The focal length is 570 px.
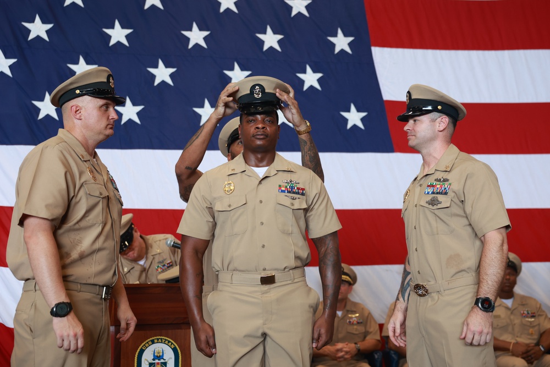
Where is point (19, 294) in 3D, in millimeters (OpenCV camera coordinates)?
(-2147, 929, 4797)

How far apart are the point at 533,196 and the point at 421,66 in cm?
166

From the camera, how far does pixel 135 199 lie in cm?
509

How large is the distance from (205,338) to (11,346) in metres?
3.10

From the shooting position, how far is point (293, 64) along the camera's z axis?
5.55 meters

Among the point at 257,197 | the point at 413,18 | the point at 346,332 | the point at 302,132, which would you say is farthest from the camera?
the point at 413,18

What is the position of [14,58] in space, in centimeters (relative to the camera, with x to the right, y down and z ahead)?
(-233, -111, 509)

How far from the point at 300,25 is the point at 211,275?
346cm

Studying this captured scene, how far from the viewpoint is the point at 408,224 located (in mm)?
2842

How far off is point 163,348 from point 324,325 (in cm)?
118

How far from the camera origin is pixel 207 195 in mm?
2611

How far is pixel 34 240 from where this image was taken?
218 centimetres

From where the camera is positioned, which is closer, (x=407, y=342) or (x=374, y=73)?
(x=407, y=342)

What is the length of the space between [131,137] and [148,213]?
2.32 feet

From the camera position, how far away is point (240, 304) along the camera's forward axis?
7.87 ft

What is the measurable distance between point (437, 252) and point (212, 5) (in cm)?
379

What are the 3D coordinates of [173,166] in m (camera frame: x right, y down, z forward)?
(-0.92, -0.15, 5.15)

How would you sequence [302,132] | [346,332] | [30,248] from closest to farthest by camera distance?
[30,248] < [302,132] < [346,332]

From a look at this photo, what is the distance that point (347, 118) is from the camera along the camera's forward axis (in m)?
5.49

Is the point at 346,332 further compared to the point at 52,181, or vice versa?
the point at 346,332

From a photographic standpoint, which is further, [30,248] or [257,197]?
[257,197]

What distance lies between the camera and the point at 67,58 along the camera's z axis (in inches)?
203

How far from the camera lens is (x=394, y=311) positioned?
2.91 metres
